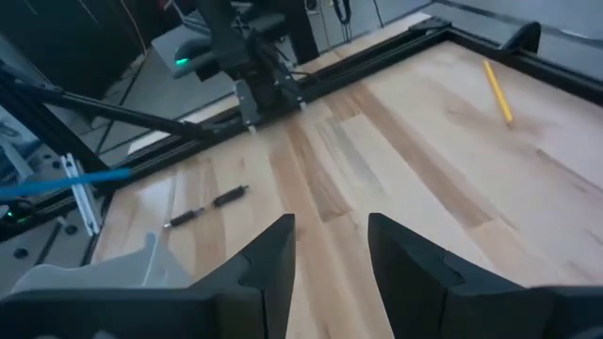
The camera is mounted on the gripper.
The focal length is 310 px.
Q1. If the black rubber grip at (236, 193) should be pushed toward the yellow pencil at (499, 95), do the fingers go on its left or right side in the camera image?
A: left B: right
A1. A: left

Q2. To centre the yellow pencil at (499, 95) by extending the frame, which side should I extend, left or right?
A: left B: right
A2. B: right

